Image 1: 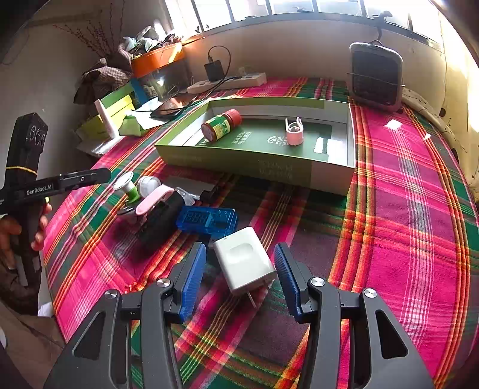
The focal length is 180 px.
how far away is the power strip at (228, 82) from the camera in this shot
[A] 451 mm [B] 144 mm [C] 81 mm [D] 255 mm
[A] 451 mm
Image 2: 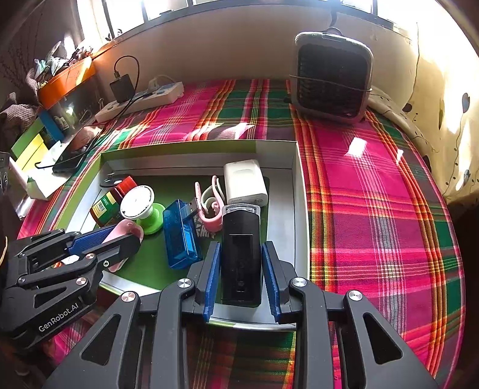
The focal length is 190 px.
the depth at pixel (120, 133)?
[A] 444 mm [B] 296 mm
[B] 296 mm
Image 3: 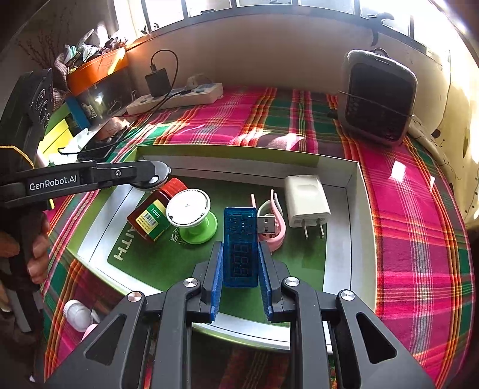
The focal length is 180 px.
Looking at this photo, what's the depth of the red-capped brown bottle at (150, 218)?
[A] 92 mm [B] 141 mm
[B] 141 mm
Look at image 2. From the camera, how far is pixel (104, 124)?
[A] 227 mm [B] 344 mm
[B] 344 mm
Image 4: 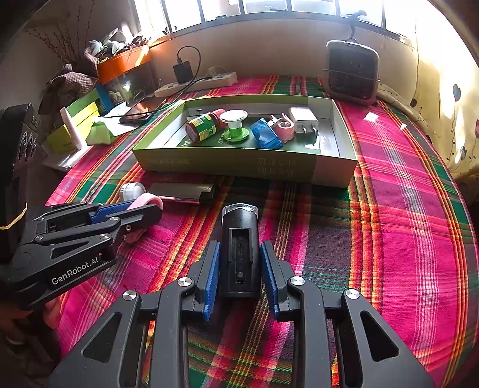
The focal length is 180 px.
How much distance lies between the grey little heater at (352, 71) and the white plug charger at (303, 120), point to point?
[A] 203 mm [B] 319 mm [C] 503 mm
[A] 203 mm
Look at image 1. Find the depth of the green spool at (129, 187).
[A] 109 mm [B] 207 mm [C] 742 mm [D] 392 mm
[B] 207 mm
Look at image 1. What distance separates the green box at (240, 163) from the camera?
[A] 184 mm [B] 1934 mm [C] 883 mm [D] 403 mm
[A] 184 mm
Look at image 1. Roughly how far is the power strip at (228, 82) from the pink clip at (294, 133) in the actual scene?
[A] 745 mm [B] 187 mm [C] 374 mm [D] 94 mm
[C] 374 mm
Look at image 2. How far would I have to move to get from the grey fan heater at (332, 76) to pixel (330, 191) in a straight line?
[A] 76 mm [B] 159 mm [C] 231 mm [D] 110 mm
[B] 159 mm
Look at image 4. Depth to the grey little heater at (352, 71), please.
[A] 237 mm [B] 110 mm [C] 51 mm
[A] 237 mm
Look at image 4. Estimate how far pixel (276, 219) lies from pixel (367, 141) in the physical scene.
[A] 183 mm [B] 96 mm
[A] 183 mm
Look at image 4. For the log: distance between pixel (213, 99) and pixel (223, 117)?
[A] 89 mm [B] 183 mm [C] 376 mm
[A] 89 mm
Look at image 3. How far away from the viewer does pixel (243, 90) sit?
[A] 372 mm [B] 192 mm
[A] 372 mm
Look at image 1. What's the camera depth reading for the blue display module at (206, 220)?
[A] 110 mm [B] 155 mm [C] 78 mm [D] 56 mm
[B] 155 mm
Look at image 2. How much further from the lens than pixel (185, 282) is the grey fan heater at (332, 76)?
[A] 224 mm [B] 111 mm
[B] 111 mm
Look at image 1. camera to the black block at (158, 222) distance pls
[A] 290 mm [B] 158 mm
[B] 158 mm
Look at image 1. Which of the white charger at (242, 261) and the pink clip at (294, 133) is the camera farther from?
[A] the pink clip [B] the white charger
[A] the pink clip
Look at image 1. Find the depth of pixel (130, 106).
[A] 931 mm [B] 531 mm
[B] 531 mm
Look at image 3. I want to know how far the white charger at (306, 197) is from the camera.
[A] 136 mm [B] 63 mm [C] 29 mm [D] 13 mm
[A] 136 mm
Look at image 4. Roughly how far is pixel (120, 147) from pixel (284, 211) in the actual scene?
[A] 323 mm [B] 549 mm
[A] 323 mm
